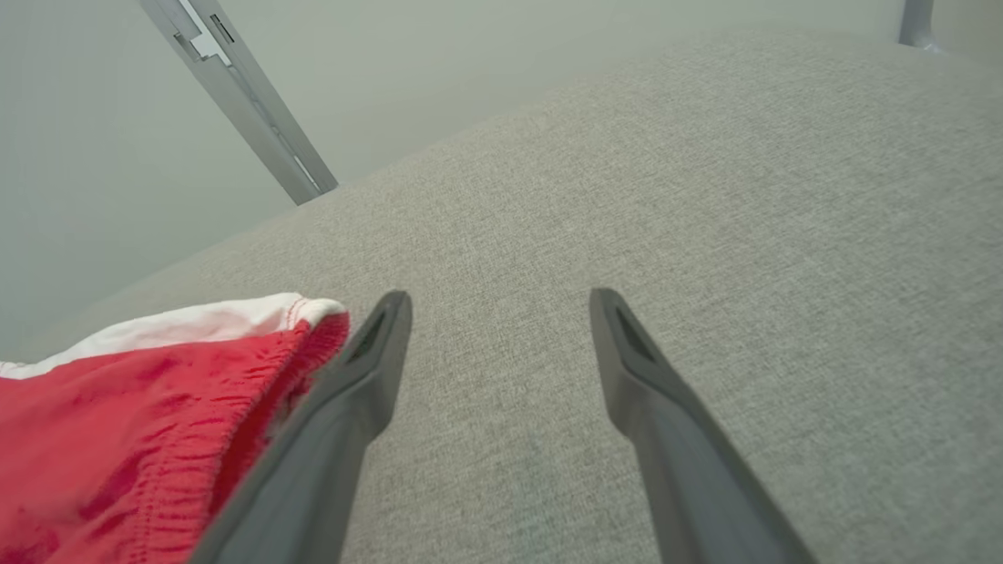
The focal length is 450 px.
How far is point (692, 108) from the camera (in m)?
0.255
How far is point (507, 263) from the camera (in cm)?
20.8
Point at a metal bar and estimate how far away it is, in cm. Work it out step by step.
Location: (220, 69)
Edge pixels: (196, 78), (244, 42)
Span in pixels = sqrt((244 - 196)**2 + (78 - 42)**2) = 60 px
Physical span ~ 7.7 cm
Distance from the camera = focal length * physical span / span in pixels = 450 * 7.7 / 60 = 57.8 cm
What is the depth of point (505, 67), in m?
0.625
